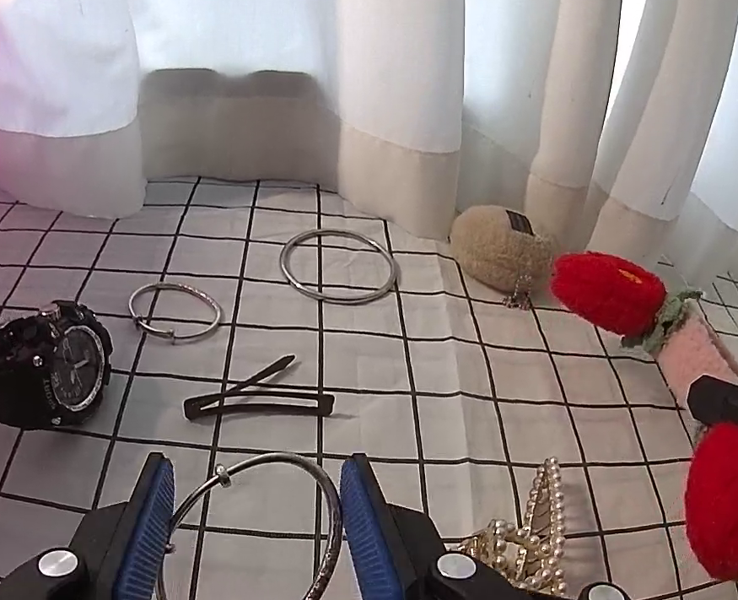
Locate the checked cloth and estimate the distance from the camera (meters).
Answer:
[3,531], 0.158 meters

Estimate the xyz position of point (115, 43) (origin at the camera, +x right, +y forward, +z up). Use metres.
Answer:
(-0.145, 0.260, 0.161)

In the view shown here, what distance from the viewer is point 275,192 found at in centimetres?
37.7

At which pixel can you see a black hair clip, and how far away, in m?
(257,401), 0.237 m

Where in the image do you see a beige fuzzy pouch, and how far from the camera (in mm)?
[501, 252], 314 mm

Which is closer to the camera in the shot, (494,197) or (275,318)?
(275,318)

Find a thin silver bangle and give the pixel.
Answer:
[252, 551]

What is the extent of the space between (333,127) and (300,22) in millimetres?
79

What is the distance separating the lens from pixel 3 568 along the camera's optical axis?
14.7 centimetres

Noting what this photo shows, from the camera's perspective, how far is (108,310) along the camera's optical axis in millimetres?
260

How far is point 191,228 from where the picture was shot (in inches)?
12.88

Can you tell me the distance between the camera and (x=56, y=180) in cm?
30.2

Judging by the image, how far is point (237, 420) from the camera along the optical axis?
227mm

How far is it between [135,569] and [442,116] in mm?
286

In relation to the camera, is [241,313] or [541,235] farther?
[541,235]

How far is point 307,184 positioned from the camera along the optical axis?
39.7 cm

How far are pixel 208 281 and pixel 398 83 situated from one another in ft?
0.535

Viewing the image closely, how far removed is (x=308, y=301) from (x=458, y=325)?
89 mm

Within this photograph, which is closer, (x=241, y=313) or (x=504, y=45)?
(x=241, y=313)

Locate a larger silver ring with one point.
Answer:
(339, 266)

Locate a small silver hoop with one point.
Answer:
(172,311)

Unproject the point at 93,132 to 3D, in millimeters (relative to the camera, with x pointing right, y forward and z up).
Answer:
(-169, 282, 110)

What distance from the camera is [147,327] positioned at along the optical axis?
25.1cm
